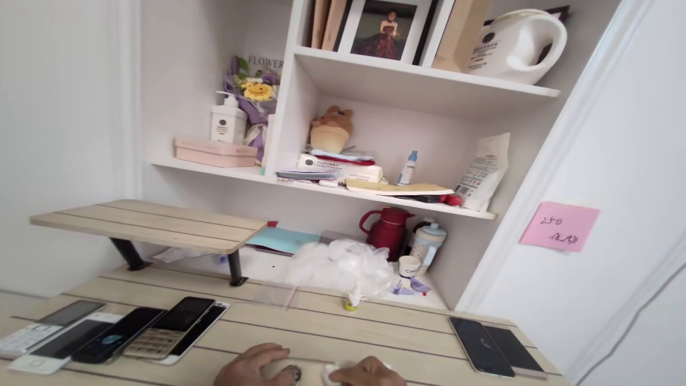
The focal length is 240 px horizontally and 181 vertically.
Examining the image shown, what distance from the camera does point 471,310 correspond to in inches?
23.70

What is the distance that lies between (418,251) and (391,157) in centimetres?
46.6

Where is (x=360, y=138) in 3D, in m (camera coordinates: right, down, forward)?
(0.065, -0.263, 0.872)

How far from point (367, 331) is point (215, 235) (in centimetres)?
39.8

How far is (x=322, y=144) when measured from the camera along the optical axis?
740 mm

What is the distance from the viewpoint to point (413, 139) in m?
0.868

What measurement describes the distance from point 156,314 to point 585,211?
93.9cm

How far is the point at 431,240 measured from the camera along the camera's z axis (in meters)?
0.737

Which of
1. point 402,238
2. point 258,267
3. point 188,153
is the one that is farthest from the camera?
point 402,238

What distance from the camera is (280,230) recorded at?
0.970 meters

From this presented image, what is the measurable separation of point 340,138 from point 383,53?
30.5cm

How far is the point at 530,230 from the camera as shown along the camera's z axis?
533 mm

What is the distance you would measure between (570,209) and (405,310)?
19.66 inches

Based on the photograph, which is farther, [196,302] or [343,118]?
[343,118]

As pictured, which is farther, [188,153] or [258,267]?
[258,267]

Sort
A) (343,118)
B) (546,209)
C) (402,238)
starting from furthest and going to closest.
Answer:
1. (402,238)
2. (343,118)
3. (546,209)

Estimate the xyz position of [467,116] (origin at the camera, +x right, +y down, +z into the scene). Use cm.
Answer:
(42.5, -34.5, 79.8)

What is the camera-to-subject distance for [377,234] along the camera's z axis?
2.784 ft

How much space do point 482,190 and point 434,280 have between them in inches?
18.37

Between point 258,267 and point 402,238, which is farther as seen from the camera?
point 402,238

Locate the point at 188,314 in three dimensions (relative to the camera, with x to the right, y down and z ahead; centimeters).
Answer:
(-29.6, 30.9, 45.3)

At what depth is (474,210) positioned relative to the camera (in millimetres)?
568

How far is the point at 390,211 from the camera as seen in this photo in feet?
2.779
